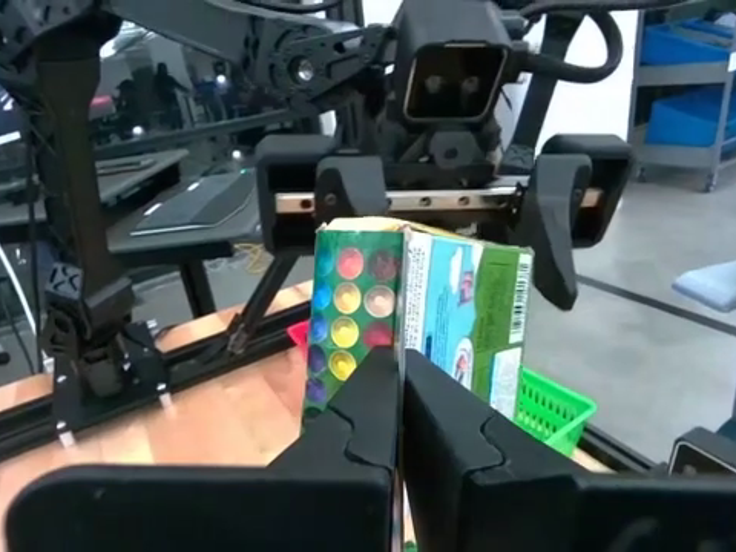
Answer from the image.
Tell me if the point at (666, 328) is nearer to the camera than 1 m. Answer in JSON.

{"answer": false}

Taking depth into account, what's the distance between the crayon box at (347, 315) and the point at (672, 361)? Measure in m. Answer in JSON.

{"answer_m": 2.01}

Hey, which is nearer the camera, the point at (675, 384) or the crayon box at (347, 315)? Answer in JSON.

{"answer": "crayon box at (347, 315)"}

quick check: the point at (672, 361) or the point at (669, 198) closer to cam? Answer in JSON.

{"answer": "point at (672, 361)"}

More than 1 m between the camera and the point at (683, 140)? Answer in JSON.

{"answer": true}

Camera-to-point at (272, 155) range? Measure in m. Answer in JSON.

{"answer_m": 0.26}

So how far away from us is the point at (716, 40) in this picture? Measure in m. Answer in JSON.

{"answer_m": 3.21}

